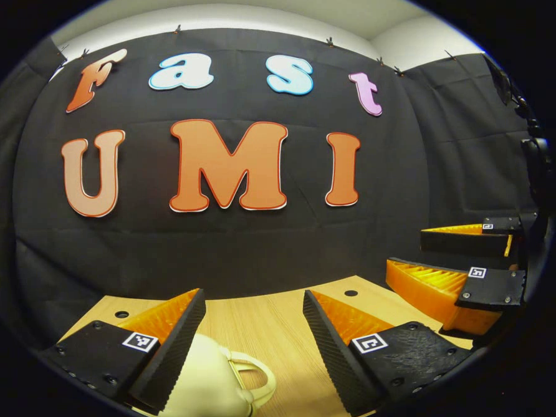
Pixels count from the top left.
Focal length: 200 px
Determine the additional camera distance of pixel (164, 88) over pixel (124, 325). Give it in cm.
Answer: 41.0
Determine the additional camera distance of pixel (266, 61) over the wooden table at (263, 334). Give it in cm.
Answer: 8.5
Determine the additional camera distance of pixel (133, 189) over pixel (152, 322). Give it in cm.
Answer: 42.2
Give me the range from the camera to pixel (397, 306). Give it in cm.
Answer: 57.5
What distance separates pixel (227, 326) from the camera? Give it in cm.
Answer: 52.4
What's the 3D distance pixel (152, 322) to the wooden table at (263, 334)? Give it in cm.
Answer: 55.2
